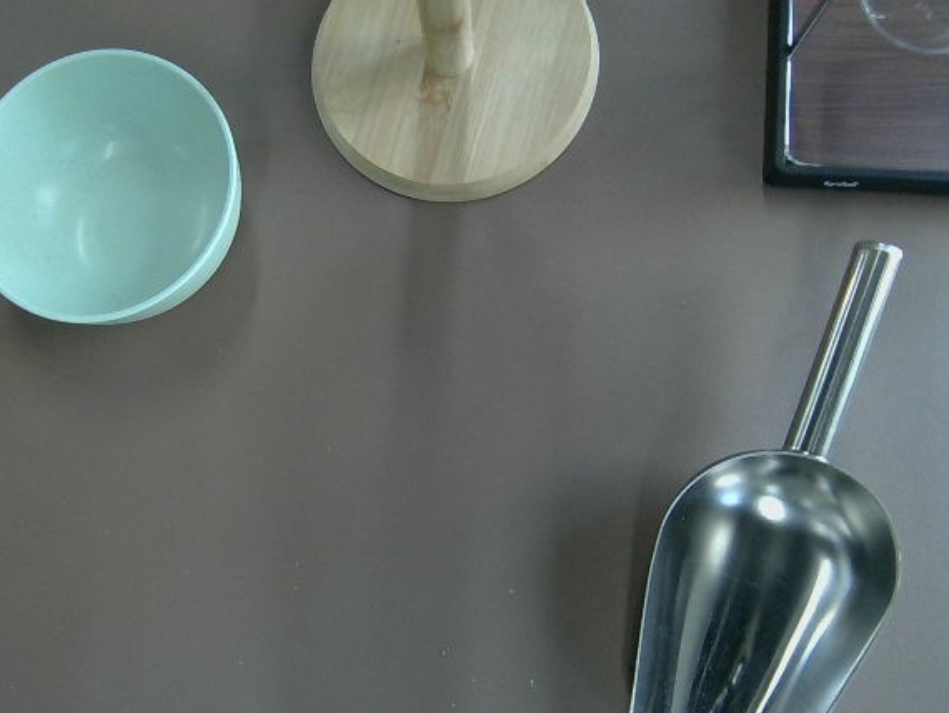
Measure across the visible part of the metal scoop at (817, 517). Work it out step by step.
True size ≈ 8.3 cm
Endpoints: (708, 468), (897, 554)
Size in pixels = √((897 − 708)² + (554 − 468)²) = 208 px
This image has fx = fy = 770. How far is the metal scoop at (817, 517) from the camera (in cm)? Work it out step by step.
Distance from the camera = focal length × true size / size in pixels = 770 × 8.3 / 208 = 30.7 cm
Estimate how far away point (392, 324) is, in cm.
39.2
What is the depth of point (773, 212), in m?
0.382
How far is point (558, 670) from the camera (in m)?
0.360
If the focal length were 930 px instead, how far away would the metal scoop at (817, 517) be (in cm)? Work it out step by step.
Distance from the camera = focal length × true size / size in pixels = 930 × 8.3 / 208 = 37.1 cm
